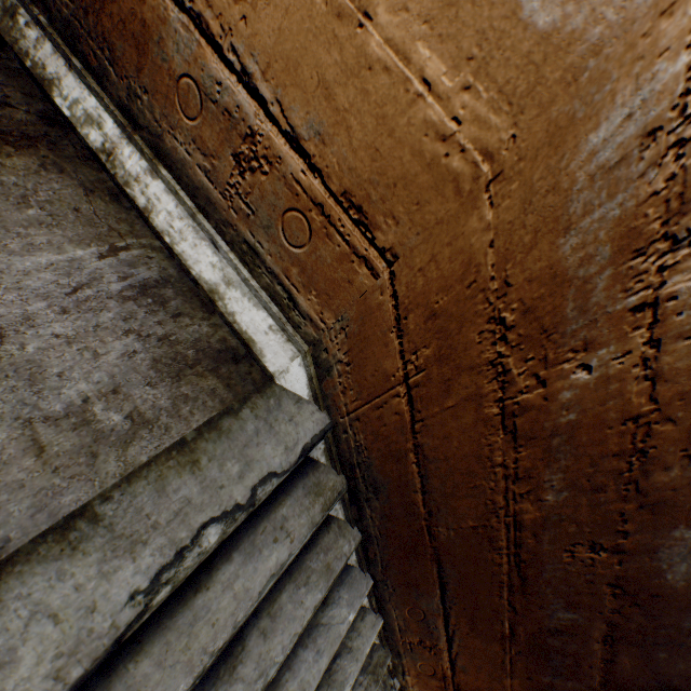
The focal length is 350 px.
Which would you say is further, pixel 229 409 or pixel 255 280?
pixel 255 280

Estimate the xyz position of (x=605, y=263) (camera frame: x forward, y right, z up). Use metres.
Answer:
(0.64, 0.48, 0.15)

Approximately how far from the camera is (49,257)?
104 cm

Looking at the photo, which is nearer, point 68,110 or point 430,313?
point 430,313

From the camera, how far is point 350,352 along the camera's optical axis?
3.60 feet

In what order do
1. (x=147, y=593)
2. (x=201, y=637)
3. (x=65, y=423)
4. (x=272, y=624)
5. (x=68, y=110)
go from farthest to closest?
(x=68, y=110), (x=272, y=624), (x=201, y=637), (x=65, y=423), (x=147, y=593)

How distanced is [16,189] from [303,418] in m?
1.17

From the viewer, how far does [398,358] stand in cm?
100

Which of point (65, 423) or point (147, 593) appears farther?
point (65, 423)

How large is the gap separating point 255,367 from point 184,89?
88cm

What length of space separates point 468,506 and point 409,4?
1257 millimetres

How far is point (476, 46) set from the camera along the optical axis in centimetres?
61

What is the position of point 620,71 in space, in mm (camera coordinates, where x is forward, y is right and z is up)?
(527, 419, 418)

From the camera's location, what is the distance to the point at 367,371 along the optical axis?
109 centimetres

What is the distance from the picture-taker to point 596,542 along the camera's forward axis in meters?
0.89

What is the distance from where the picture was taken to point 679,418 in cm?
67

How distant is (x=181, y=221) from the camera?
1.24 m

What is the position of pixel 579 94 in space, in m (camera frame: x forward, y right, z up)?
(0.56, 0.38, 0.41)

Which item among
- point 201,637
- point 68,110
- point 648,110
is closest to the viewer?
point 648,110

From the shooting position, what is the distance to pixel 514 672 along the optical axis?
1.32m

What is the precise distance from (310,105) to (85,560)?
45.6 inches

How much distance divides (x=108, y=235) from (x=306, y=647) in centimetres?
170

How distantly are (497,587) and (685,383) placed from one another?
930 mm
